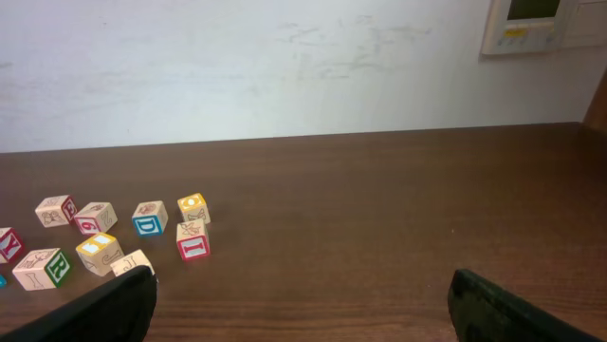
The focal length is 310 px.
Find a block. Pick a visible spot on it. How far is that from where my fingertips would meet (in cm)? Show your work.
Where the fingertips would meet: at (300, 283), depth ≈ 9.5 cm
Block: at (100, 251), depth ≈ 31.9 cm
Ahead = object depth - fingertip depth = 31.9 - 9.5 = 22.4 cm
Right of the fingertips ≈ -21.0 cm
Down from the fingertips ≈ 5.0 cm
Total distance = sqrt(ahead^2 + right^2 + down^2) = sqrt(22.4^2 + (-21.0)^2 + 5.0^2) = 31.1 cm
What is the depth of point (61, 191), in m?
0.489
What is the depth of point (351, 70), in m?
0.562
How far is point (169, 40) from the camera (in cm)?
53.2
